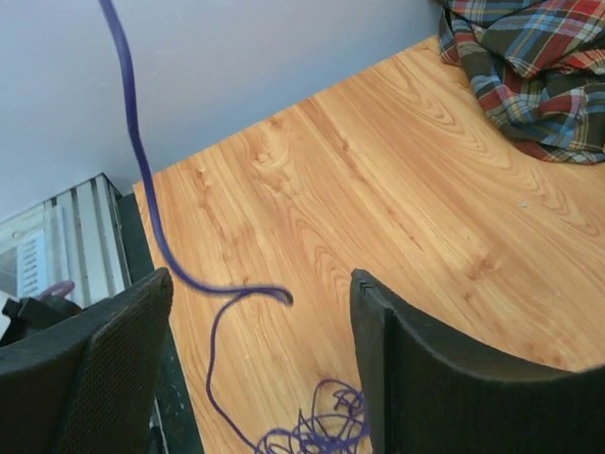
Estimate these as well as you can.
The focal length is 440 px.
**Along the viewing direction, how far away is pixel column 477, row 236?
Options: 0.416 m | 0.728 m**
0.416 m

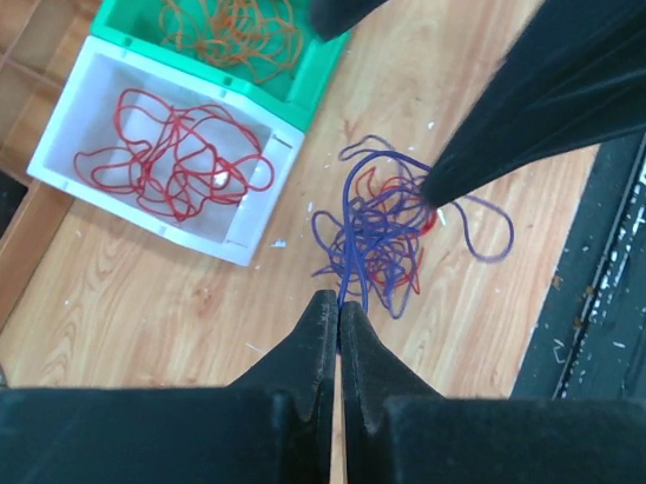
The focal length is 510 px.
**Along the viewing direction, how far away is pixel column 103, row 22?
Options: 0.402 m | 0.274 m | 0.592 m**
0.402 m

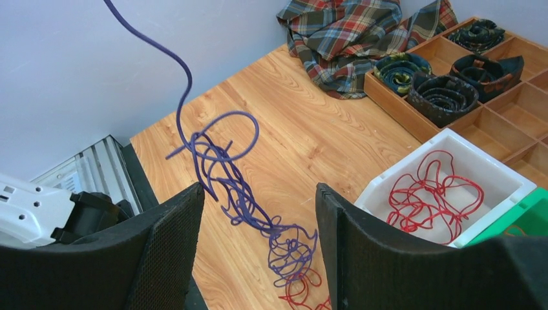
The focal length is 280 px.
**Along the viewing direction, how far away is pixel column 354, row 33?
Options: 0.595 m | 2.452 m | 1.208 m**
0.595 m

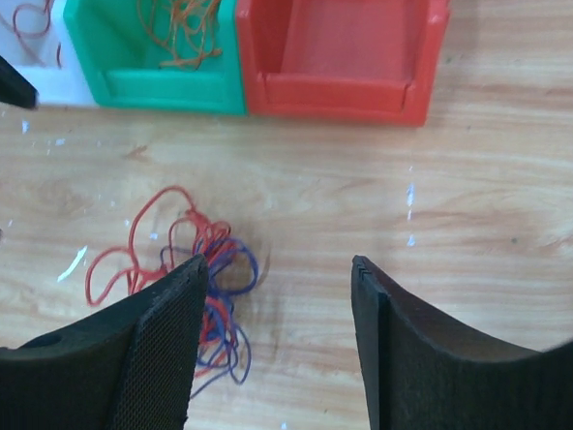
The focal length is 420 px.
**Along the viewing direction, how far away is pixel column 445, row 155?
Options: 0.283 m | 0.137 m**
0.283 m

